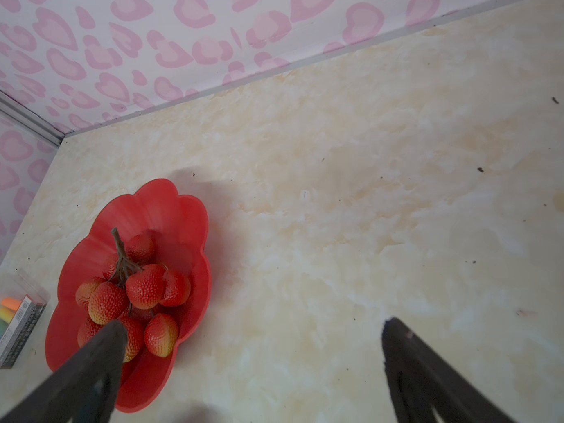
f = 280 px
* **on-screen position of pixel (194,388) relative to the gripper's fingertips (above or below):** Below
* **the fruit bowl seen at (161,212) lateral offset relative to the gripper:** Left by 123 millimeters
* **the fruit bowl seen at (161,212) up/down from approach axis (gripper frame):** Down by 130 millimeters
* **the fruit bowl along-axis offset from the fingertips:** 269 millimeters
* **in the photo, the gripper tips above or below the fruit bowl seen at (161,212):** Below
